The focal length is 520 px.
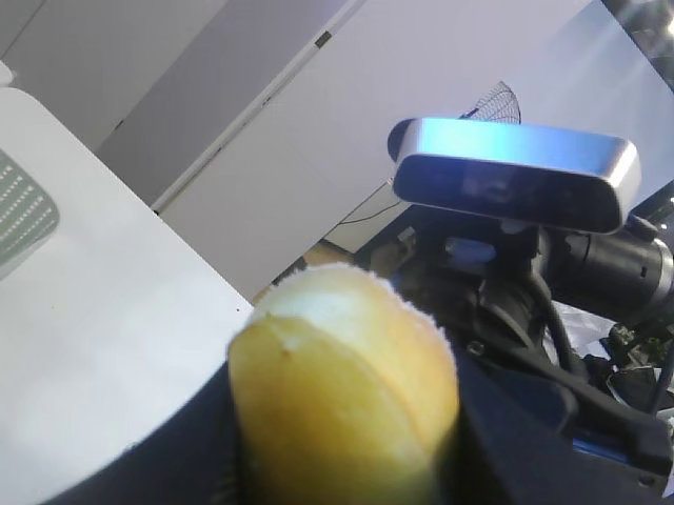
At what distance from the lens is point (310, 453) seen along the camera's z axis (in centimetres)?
7.6

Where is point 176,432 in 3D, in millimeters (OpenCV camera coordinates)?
(-24, 30, 79)

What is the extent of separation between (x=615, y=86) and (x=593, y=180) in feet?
8.911

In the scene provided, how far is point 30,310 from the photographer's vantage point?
0.447m

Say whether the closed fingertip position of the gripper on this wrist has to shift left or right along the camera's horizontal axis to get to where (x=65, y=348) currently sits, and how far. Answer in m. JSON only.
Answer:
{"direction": "left", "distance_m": 0.235}

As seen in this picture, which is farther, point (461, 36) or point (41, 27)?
point (41, 27)

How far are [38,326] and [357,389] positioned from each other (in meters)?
0.452

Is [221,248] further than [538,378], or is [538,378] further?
[221,248]

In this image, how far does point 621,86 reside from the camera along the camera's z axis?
2479 mm

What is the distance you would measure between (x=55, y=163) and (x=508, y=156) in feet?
1.926

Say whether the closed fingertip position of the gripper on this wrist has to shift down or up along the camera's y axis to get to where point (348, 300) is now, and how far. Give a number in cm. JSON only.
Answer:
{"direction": "up", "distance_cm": 2.1}

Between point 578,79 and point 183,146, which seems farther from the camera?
point 578,79

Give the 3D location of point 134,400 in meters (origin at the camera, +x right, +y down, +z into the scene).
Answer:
(-0.181, 0.146, 0.463)

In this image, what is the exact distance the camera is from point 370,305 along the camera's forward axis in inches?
3.34

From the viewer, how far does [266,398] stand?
7.8cm

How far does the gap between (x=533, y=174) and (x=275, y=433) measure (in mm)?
122

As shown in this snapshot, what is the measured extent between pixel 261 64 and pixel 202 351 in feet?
3.102

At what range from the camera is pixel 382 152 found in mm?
1332

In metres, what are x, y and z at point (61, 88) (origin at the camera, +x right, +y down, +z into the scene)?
(-0.827, -0.439, 1.564)

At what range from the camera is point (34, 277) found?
1.553ft

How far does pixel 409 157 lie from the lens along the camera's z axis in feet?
0.580

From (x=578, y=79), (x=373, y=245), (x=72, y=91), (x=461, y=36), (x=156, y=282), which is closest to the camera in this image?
(x=156, y=282)

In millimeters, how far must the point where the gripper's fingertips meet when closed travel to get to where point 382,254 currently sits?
2740

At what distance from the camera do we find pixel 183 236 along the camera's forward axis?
4.800 feet

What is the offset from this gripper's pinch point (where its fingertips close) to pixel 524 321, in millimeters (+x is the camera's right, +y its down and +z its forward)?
(62, -2, 58)

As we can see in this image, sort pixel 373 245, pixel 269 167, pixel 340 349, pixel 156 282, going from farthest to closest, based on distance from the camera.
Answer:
pixel 373 245 → pixel 269 167 → pixel 156 282 → pixel 340 349

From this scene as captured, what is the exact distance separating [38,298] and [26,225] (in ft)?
0.240
